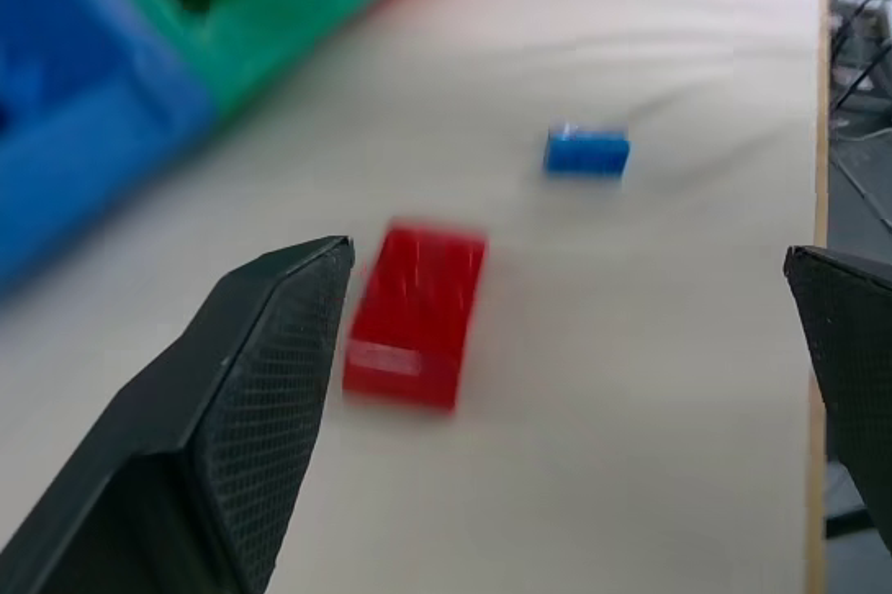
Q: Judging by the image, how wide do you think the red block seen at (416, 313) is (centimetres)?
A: 3.2 centimeters
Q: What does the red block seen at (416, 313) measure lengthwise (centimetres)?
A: 5.2 centimeters
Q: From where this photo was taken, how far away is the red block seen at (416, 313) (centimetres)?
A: 18.1 centimeters
